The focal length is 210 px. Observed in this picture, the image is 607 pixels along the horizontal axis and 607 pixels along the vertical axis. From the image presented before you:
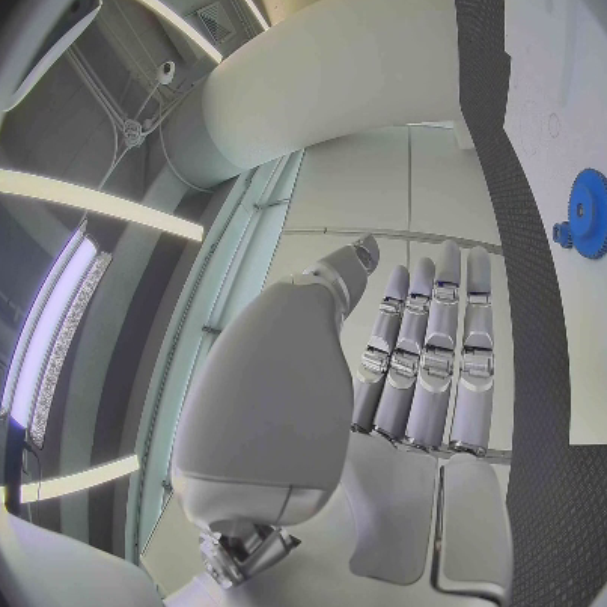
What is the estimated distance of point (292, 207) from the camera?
57.10 inches

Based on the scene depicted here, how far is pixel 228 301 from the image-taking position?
185.9cm

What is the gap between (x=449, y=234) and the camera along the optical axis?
3.102ft

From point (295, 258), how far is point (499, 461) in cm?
137.9

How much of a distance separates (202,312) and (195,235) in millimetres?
610

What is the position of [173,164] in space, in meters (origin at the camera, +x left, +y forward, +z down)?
(1.214, 1.553, -1.010)

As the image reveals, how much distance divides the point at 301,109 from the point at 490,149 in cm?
123.2

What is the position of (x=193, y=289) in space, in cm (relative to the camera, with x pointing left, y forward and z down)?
(95.8, 166.5, -9.9)

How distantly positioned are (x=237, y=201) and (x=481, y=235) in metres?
2.177

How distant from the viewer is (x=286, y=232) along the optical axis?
1383 mm

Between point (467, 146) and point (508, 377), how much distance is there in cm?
129.4

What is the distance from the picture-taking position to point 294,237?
52.97 inches

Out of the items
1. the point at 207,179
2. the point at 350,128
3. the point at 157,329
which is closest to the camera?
the point at 350,128

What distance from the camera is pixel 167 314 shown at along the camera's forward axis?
4.820 ft

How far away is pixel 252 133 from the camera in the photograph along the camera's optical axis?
1.337m

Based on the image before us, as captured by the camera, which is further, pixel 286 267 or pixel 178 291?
pixel 178 291

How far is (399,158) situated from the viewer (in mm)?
1253

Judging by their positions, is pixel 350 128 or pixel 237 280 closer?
pixel 350 128

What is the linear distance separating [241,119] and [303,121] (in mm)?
450

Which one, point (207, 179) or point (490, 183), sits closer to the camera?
point (490, 183)

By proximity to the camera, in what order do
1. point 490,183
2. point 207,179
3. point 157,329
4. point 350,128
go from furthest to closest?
point 207,179 > point 157,329 > point 350,128 > point 490,183

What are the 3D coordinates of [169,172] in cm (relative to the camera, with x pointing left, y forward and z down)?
(126.2, 156.7, -96.3)

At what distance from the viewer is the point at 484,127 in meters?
0.254
